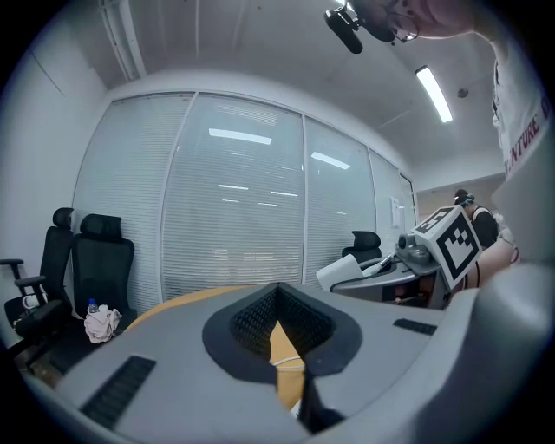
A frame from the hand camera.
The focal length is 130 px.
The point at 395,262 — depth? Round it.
~0.14 m
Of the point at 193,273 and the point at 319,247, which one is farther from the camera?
the point at 319,247
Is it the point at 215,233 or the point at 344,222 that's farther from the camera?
the point at 344,222
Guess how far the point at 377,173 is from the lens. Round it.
~1.55 m
